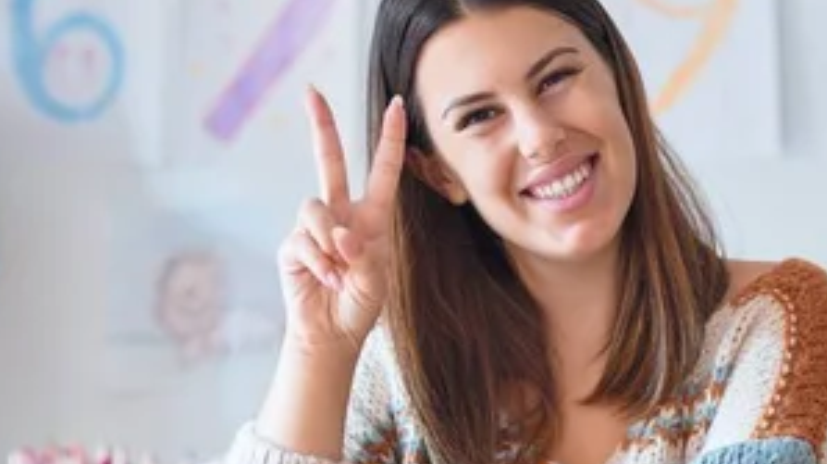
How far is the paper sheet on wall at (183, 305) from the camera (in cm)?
265.0
